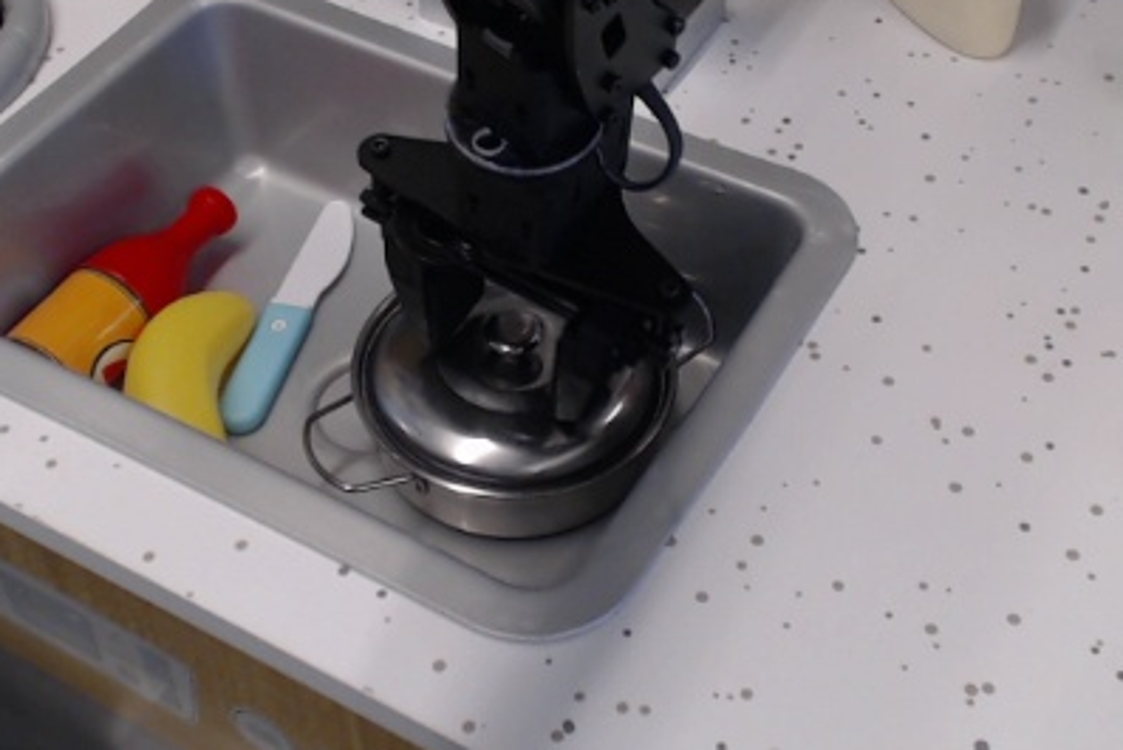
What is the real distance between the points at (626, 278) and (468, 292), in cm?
8.5
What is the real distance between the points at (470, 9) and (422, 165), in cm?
8.2
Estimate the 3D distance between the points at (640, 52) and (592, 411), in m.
0.126
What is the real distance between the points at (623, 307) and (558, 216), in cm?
3.5
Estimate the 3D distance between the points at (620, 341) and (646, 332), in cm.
0.8
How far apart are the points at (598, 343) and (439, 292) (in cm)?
6.3
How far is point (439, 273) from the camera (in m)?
0.499
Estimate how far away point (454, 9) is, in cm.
41.5
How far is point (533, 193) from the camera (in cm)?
43.7
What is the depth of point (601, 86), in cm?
40.6
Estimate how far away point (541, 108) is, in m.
0.409
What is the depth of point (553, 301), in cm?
48.1
